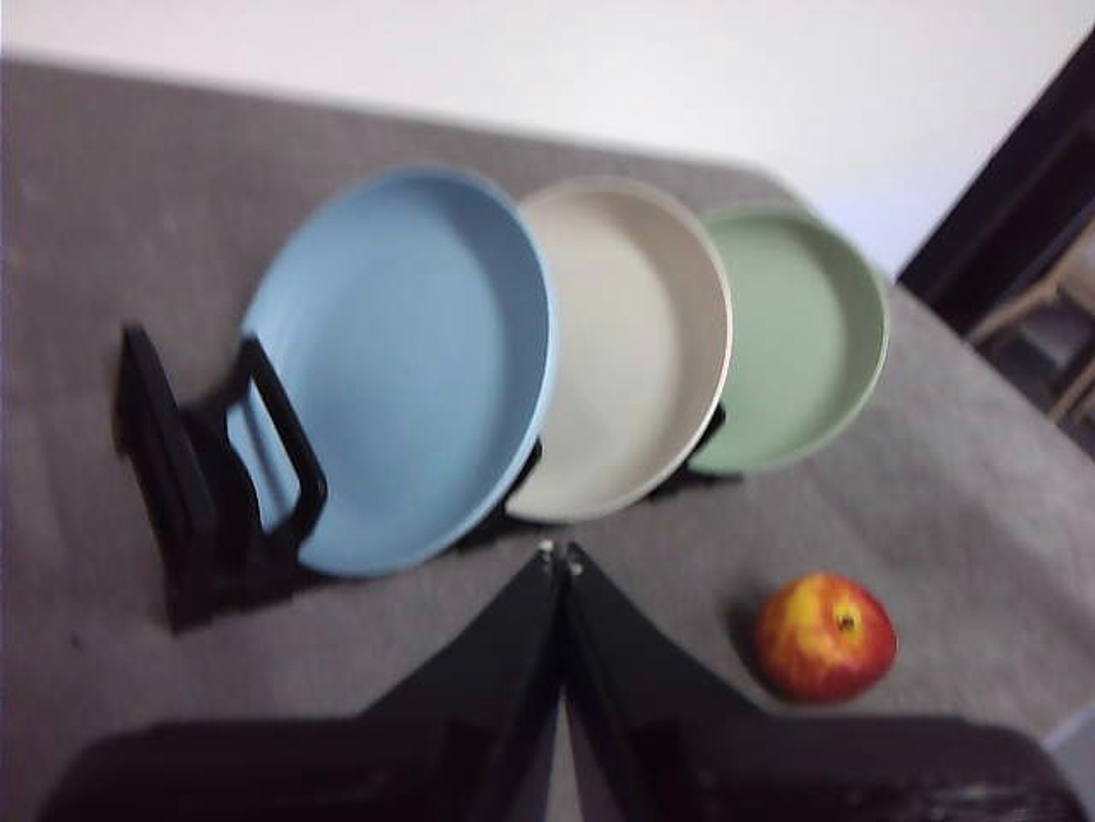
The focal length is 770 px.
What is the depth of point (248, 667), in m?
0.346
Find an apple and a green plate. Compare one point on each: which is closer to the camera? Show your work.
Apple: at (827, 637), depth ~ 42.7 cm
Green plate: at (811, 321), depth ~ 54.9 cm
Depths: 42.7 < 54.9
Closer to the camera: apple
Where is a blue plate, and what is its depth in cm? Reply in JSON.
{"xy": [401, 315], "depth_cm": 40.2}
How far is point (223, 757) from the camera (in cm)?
5.4
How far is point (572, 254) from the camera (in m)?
0.474
